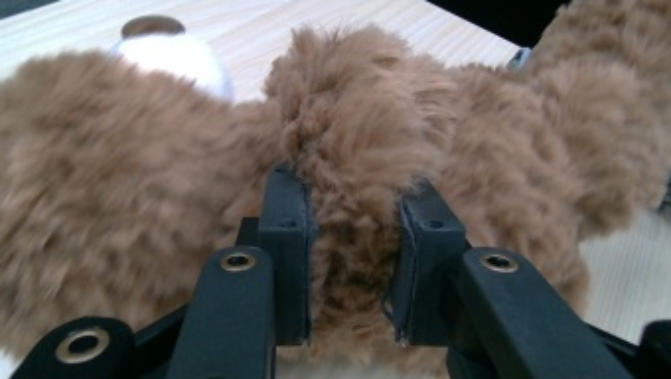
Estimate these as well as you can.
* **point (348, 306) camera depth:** 10.2 centimetres
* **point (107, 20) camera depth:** 33.3 centimetres
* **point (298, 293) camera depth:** 8.2 centimetres
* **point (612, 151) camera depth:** 14.8 centimetres
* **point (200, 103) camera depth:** 12.5 centimetres
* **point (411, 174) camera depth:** 9.5 centimetres
